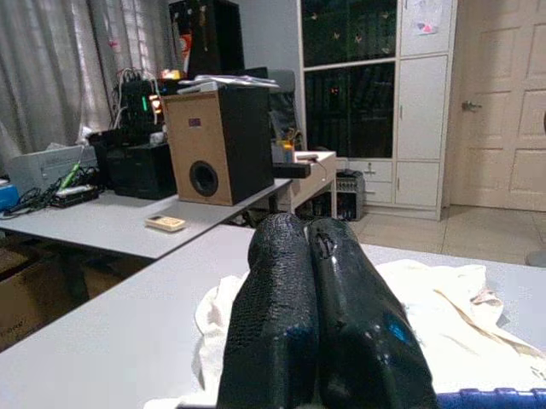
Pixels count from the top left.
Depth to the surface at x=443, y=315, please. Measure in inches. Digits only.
17.6
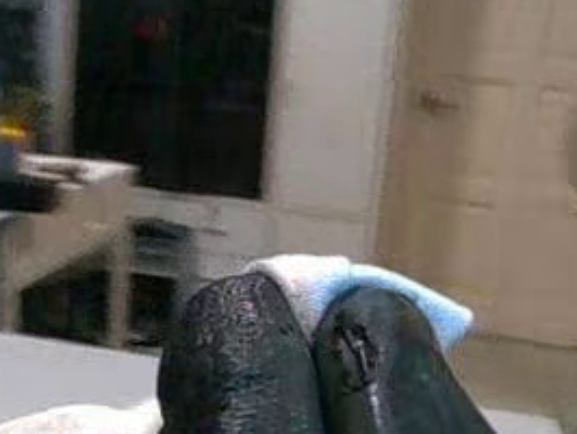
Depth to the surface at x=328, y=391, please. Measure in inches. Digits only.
3.0
